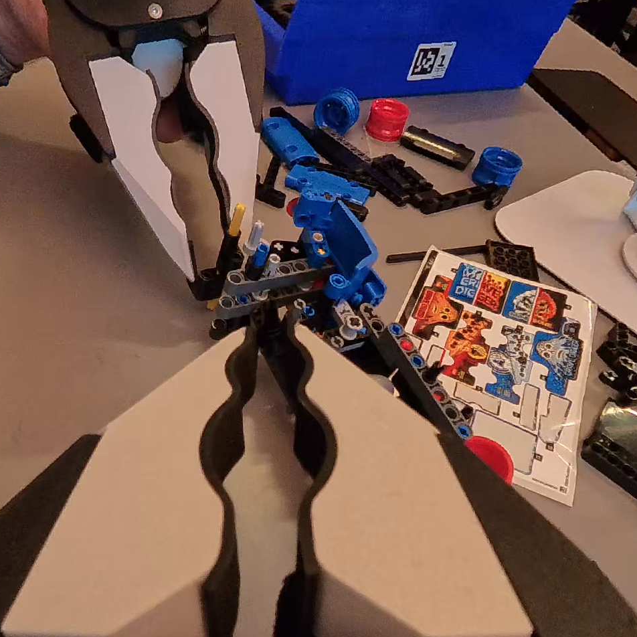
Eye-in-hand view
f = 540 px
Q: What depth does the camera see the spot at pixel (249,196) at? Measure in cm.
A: That's 26.6cm.
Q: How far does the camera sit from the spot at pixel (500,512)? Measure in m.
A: I'd estimate 0.080m.
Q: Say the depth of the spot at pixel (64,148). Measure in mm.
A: That's 370mm.
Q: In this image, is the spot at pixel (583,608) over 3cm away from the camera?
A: yes
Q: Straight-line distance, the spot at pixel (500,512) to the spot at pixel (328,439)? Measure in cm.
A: I get 3.0cm.
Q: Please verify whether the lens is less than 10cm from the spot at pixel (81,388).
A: no
